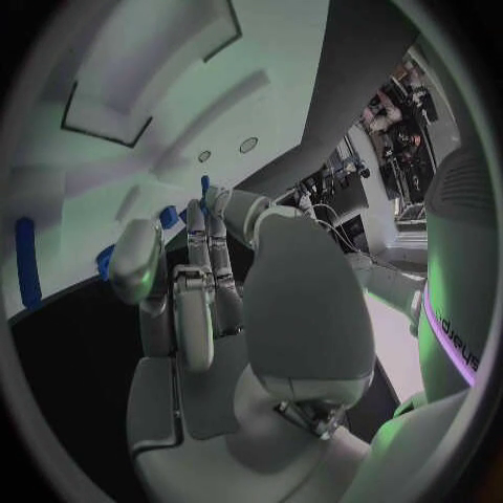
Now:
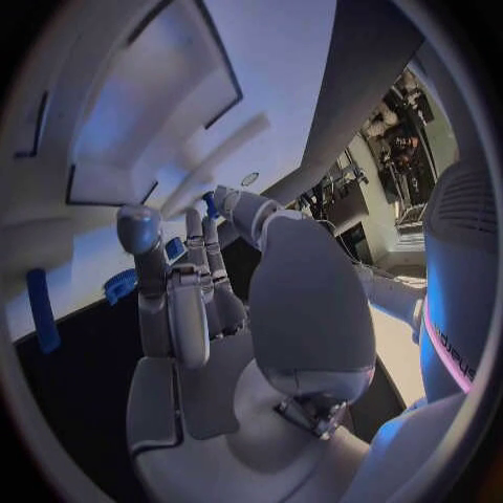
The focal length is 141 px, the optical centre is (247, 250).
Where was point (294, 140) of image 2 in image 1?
[295, 109]
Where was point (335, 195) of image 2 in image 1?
[336, 185]
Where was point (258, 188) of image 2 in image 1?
[257, 158]
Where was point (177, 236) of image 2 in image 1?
[172, 204]
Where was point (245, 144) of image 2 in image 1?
[245, 101]
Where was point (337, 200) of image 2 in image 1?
[338, 191]
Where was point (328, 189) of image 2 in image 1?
[328, 179]
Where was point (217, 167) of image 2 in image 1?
[215, 122]
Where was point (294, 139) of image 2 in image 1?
[295, 108]
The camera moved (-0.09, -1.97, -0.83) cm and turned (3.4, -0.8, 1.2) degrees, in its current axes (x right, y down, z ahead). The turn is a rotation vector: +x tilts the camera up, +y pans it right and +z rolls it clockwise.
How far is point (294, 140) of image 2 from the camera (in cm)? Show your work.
Match in image 1: (295, 109)
Lens distortion: too large to triangulate
Depth by eye ~ 13.5 cm
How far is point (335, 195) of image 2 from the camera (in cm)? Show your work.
Match in image 1: (336, 185)
Lens distortion: too large to triangulate
Depth by eye ~ 127.7 cm
